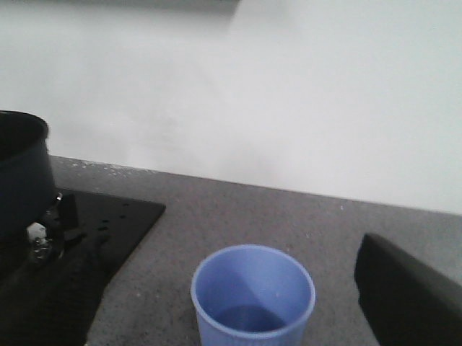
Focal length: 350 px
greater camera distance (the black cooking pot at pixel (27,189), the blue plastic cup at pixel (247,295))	black cooking pot
